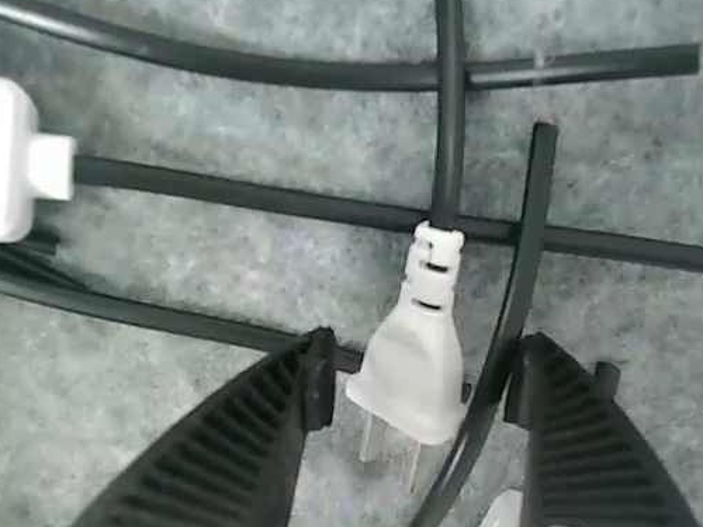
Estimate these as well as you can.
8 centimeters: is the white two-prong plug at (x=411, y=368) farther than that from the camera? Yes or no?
Yes
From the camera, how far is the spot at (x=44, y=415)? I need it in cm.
About 14.3 centimeters
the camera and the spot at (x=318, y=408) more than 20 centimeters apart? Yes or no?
No
